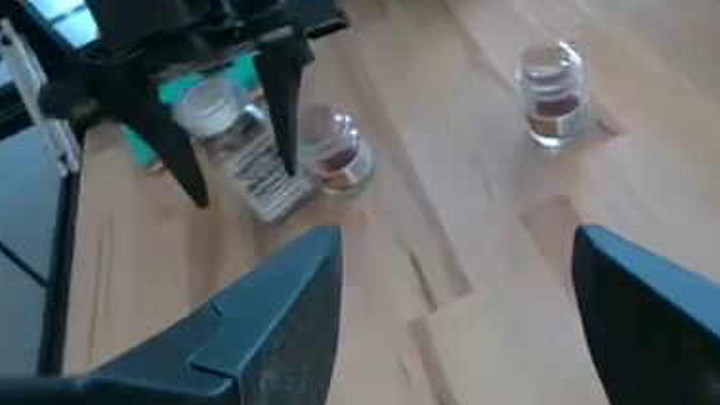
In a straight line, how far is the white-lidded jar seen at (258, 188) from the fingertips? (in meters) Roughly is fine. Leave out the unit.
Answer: 0.33
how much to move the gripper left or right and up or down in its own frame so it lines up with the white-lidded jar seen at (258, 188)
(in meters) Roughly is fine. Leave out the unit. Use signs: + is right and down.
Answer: (-0.11, 0.12)
